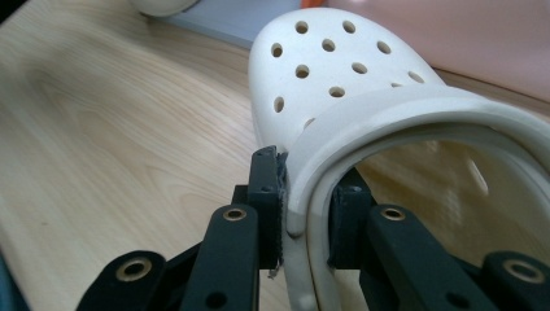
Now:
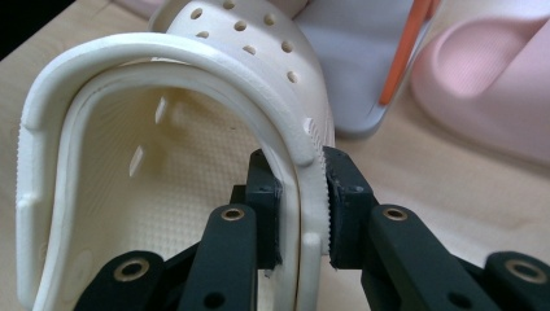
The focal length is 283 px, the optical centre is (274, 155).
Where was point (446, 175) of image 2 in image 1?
hidden
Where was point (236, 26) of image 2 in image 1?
out of view
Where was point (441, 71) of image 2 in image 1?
out of view
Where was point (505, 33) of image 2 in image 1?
out of view
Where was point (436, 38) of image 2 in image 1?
out of view
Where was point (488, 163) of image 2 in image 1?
hidden
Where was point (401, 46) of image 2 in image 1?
out of view
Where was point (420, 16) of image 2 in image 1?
out of view
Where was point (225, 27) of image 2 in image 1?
out of view
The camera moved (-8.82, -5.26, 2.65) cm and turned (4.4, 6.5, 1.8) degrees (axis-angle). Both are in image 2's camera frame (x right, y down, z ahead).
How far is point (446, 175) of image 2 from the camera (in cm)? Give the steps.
Match in image 1: hidden, so can't triangulate
Depth ≈ 19.1 cm
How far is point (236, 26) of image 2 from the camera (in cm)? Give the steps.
Match in image 1: out of view, so can't triangulate
Depth ≈ 15.6 cm
